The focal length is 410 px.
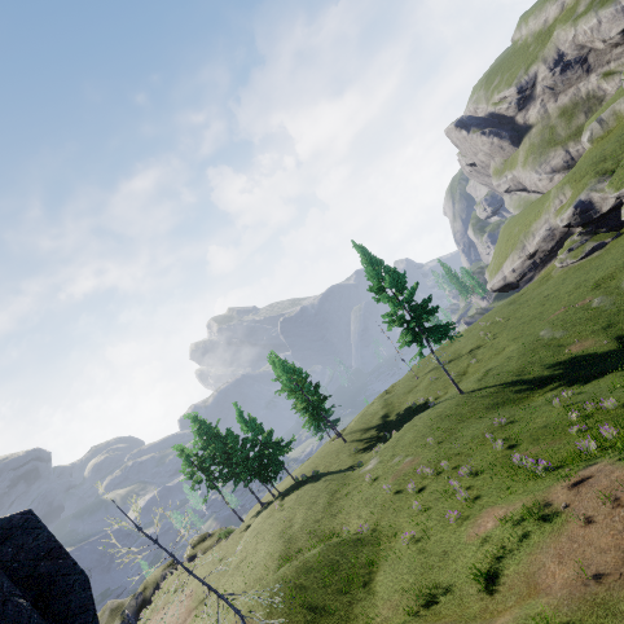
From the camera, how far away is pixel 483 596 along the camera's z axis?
12750 mm

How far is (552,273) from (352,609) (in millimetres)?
46177

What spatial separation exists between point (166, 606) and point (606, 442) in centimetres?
4383

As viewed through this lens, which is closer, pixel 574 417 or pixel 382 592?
pixel 382 592

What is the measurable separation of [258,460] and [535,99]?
224ft

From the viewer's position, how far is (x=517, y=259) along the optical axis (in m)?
58.4

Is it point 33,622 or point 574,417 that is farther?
point 574,417

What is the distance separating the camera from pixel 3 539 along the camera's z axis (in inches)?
193

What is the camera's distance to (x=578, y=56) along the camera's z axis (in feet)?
205

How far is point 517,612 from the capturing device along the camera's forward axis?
430 inches

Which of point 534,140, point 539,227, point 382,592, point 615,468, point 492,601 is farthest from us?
point 534,140

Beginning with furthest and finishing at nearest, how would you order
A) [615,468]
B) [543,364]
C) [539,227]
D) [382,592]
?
[539,227] > [543,364] > [382,592] > [615,468]

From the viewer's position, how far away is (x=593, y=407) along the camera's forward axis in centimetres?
2078

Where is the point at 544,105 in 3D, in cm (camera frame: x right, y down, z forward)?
(3536, -3094, 6780)

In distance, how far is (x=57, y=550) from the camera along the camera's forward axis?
5.12m

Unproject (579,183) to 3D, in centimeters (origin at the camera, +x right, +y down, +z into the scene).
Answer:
(3093, -1452, 5077)

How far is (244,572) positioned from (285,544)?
4.30m

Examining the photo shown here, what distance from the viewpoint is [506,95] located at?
235 ft

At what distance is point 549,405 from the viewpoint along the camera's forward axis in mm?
24154

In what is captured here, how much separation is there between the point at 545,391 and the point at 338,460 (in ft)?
75.5

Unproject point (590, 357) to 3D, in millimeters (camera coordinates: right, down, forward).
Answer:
(18846, 3311, 28486)

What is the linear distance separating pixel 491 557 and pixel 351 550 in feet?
29.3

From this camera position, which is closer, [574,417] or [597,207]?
[574,417]
